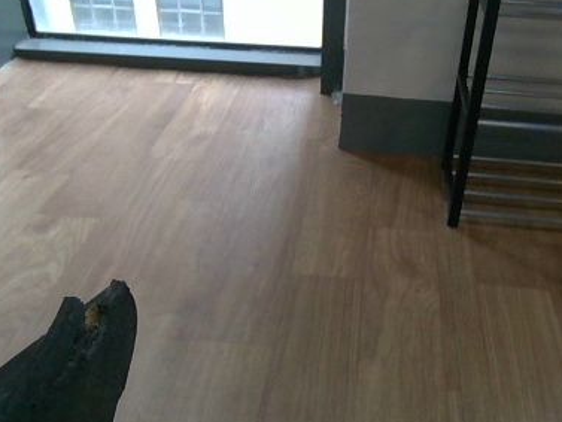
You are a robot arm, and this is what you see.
What depth would a depth sensor at the camera report for the spot at (225, 173)? Use inches. Number only.
=> 43.1
At what distance from the camera does the spot at (143, 185) appear? Use inches. Number only.
=> 41.6
How far into the scene is the spot at (321, 143), counting from the camera? Use inches. Number only.
=> 47.2
